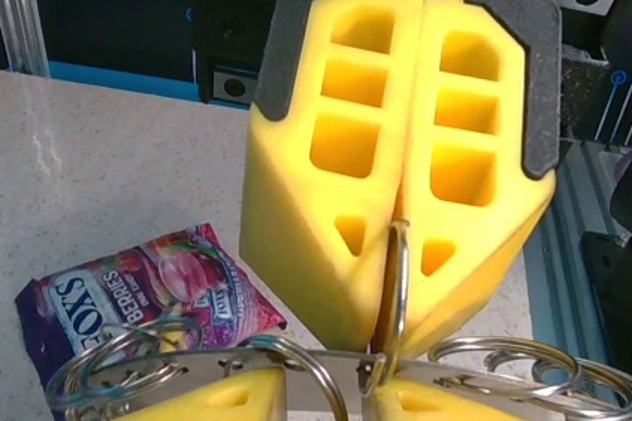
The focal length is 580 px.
To drag the flat metal strip at pixel (480, 384) away from the purple snack packet at pixel (145, 294), should I pull it rightward in the picture?
[A] no [B] yes
[B] yes
Which side of centre would the purple snack packet at pixel (145, 294) appear on in a copy of this photo wrongly mirrored left-to-right twice, right or left?
[A] right [B] left
[B] left
If the camera may only move in a straight line, which of the purple snack packet at pixel (145, 294) or the flat metal strip at pixel (480, 384) is the longer trip to bump?
[A] the purple snack packet [B] the flat metal strip
[A] the purple snack packet
